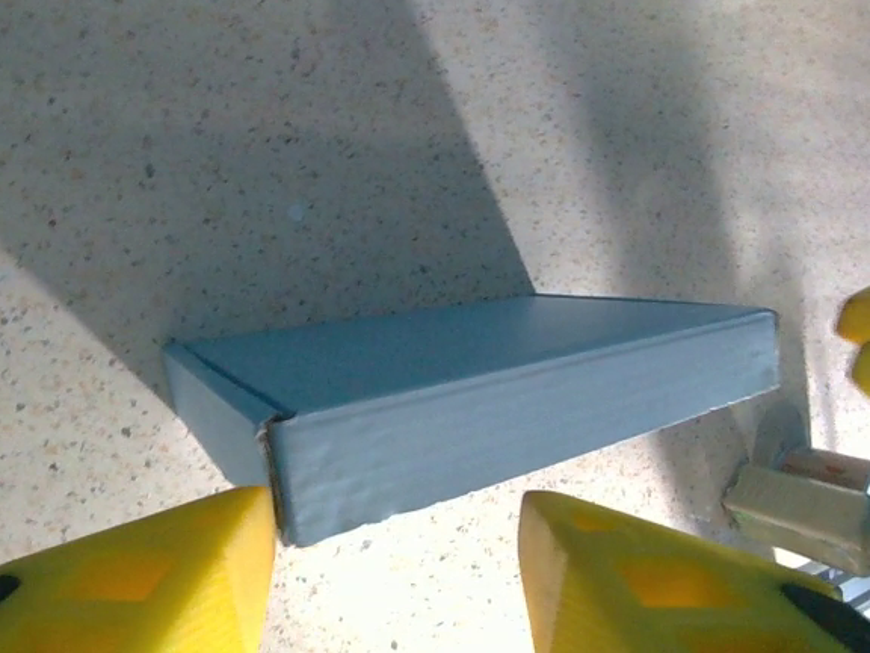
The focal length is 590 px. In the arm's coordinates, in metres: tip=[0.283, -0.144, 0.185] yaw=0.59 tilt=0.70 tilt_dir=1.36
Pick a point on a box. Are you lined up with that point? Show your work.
Box: at (508, 381)
Spot straight below the gripper: (299, 460)
Offset right in the image ~ 0.059 m
Offset up in the image ~ 0.014 m
Image right, in the arm's axes = (cos(yaw), sin(yaw)) = (cos(0.59), sin(0.59)) = (0.831, 0.556)
Image up, in the arm's axes = (-sin(yaw), cos(yaw)) = (-0.556, 0.831)
Move = offset right * image right + offset up * image up = 0.059 * (0.831, 0.556) + 0.014 * (-0.556, 0.831) = (0.041, 0.044) m
Target = tip + move = (0.283, -0.144) + (0.041, 0.044) = (0.324, -0.100) m
Distance to move = sqrt(0.041**2 + 0.044**2) = 0.060 m
Lined up (within 0.02 m)? 0.060 >= 0.02, so no
